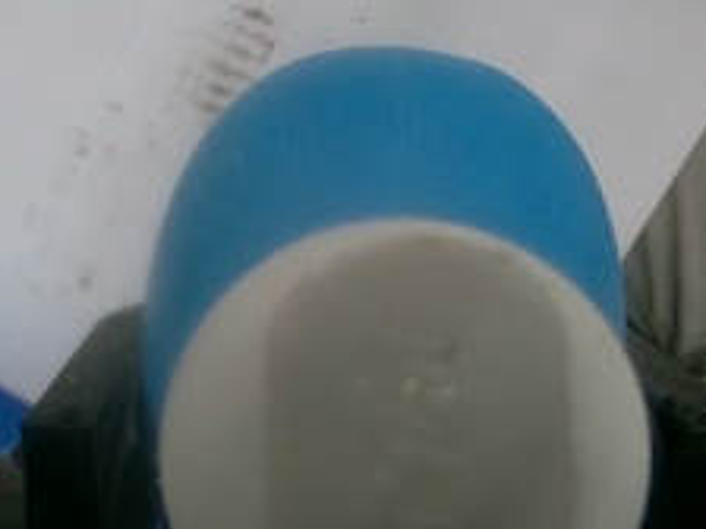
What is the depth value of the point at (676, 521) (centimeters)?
7.9
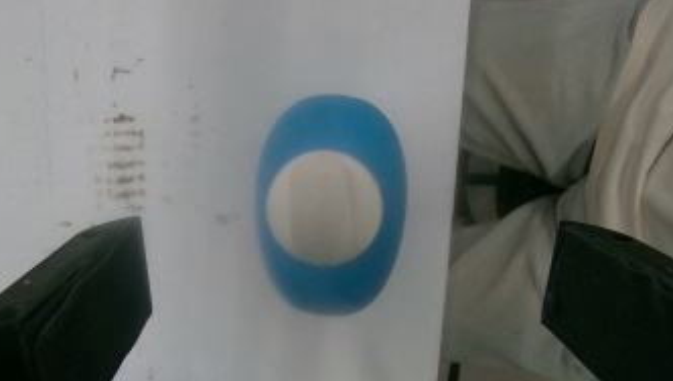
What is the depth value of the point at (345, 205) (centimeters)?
12.0
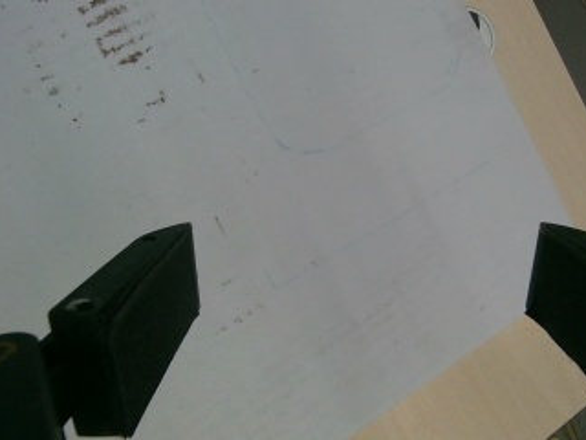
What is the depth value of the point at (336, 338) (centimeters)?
29.3
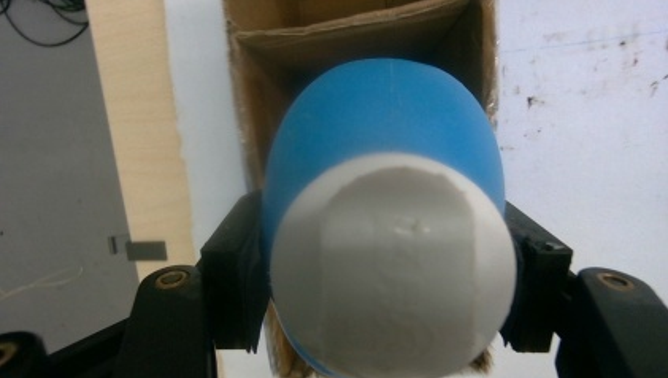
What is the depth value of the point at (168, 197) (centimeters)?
35.0
